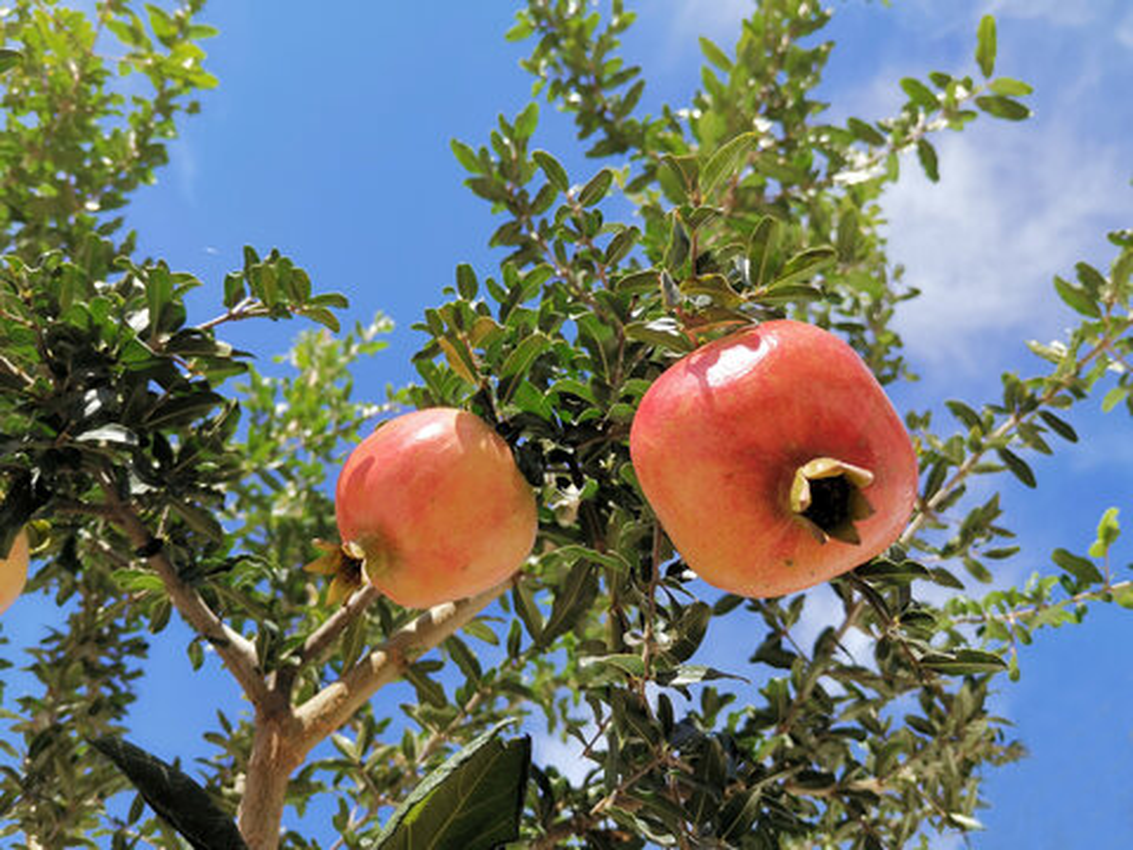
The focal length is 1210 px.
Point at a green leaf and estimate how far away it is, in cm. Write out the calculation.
Position in the image: (695, 676)
Opposite edges: (657, 676), (749, 681)
Span in pixels = sqrt((749 - 657)^2 + (681 - 676)^2) = 92 px
True span: about 3.4 cm
Depth = focal length * true span / span in pixels = 1210 * 3.4 / 92 = 44.7 cm
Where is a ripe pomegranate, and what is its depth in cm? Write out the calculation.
Position in the image: (773, 459)
Opposite edges: (643, 400), (907, 520)
Span in pixels = sqrt((907 - 643)^2 + (520 - 400)^2) = 290 px
True span: about 8.8 cm
Depth = focal length * true span / span in pixels = 1210 * 8.8 / 290 = 36.7 cm
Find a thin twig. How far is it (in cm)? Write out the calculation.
Position in the image: (194, 605)
Opposite edges: (105, 482), (270, 702)
Span in pixels = sqrt((270 - 105)^2 + (702 - 482)^2) = 275 px
True span: about 12.2 cm
Depth = focal length * true span / span in pixels = 1210 * 12.2 / 275 = 53.7 cm
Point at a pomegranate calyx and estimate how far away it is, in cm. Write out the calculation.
Position in the image: (832, 499)
Opposite edges: (813, 461), (853, 544)
Span in pixels = sqrt((853 - 813)^2 + (544 - 461)^2) = 92 px
True span: about 2.7 cm
Depth = focal length * true span / span in pixels = 1210 * 2.7 / 92 = 35.5 cm
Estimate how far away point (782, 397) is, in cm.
36.5
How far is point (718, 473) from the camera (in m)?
0.366
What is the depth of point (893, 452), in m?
0.367
